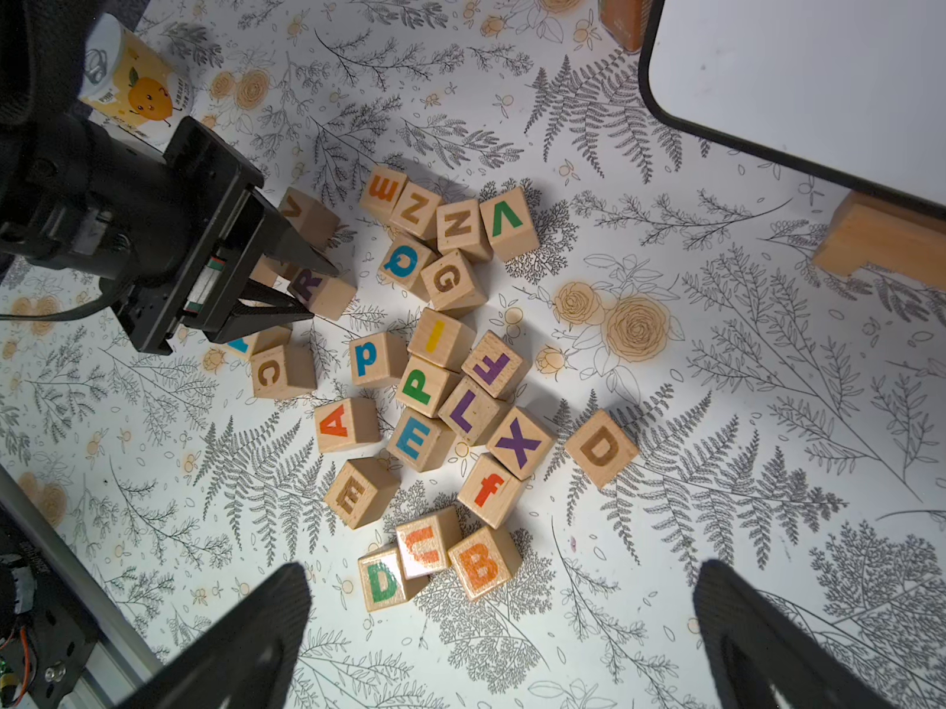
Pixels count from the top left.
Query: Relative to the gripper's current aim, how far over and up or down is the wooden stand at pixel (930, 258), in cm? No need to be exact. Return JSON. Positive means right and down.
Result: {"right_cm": 18, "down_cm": -5}
